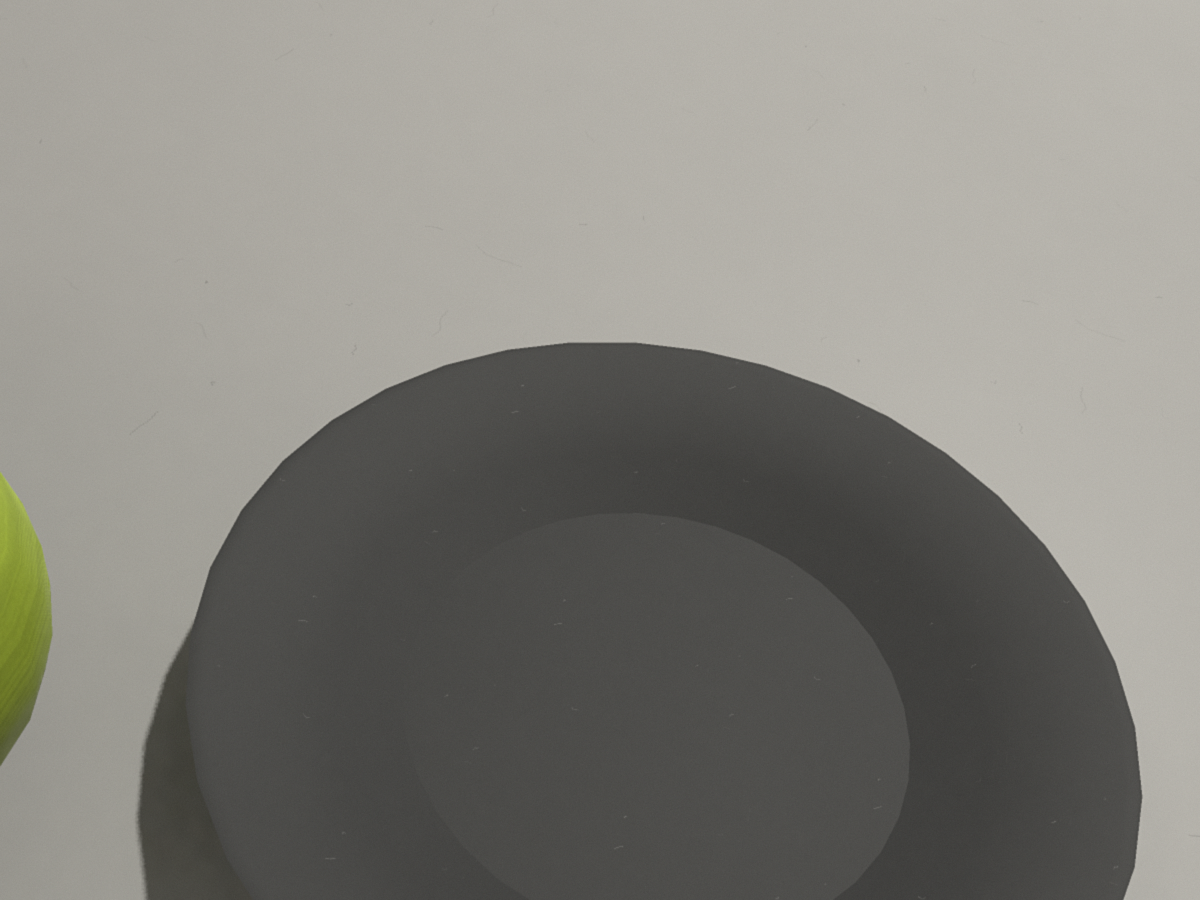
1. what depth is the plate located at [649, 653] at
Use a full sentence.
In camera coordinates, the plate located at [649, 653] has a depth of 280 millimeters.
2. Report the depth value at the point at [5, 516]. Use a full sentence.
The point at [5, 516] appears at a camera distance of 217 millimeters.
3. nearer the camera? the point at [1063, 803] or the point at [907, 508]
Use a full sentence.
Looking at the point at [1063, 803] and the point at [907, 508], the camera sits closer to the point at [1063, 803].
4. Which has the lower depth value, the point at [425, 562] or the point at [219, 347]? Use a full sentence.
Between the point at [425, 562] and the point at [219, 347], the one that comes first in depth is the point at [425, 562].
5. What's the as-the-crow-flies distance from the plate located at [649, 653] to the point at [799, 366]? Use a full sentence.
The Euclidean distance from the plate located at [649, 653] to the point at [799, 366] measures 108 millimeters.
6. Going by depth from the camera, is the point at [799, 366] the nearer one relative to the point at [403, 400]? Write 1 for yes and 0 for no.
0
